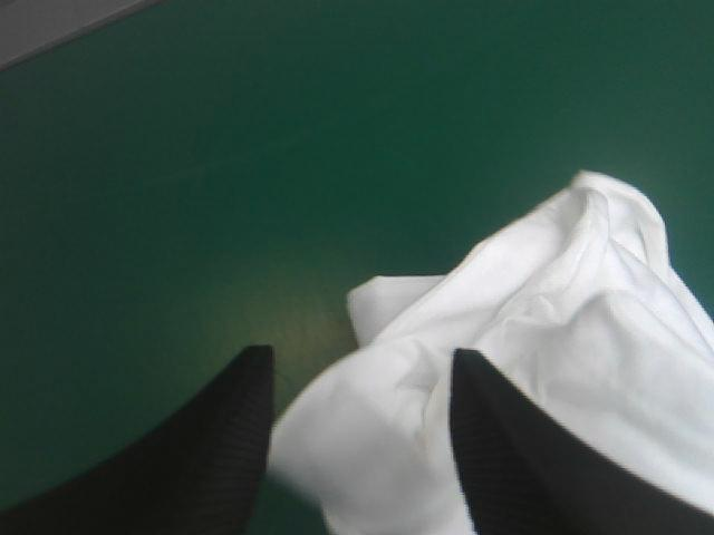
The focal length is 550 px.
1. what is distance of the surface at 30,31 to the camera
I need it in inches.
That's 19.6 in.
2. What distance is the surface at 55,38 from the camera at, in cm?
I'd estimate 49.4 cm.
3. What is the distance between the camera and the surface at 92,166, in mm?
That's 400 mm.
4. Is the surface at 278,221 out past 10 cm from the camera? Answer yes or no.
Yes
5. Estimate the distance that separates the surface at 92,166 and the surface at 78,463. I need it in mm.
About 207 mm.
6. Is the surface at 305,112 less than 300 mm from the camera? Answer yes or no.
No
